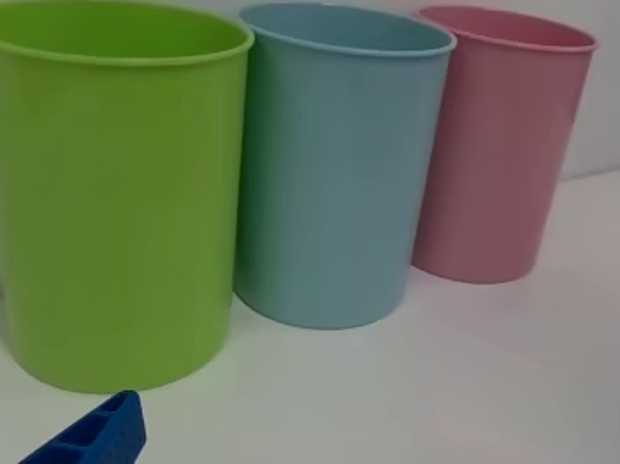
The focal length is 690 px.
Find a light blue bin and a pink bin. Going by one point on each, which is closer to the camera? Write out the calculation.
Light blue bin: at (339, 130), depth ≈ 46.9 cm
Pink bin: at (510, 104), depth ≈ 57.0 cm
Comparison: 46.9 < 57.0
Answer: light blue bin
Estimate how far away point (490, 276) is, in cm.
64.4
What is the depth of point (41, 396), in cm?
42.3
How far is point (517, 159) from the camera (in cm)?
59.4
